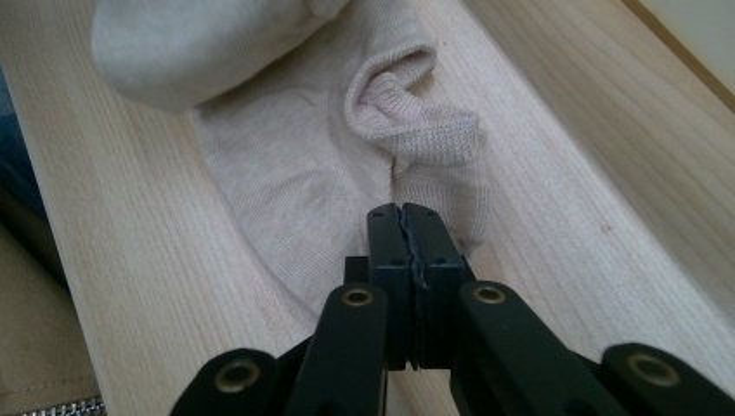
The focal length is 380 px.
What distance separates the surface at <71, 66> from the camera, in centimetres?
14.9 cm
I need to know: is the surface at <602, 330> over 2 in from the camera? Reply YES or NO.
YES
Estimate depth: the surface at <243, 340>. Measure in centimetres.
11.5 cm
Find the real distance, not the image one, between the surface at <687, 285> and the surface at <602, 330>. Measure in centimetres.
2.7 cm
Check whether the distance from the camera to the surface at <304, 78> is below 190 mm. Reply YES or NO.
YES
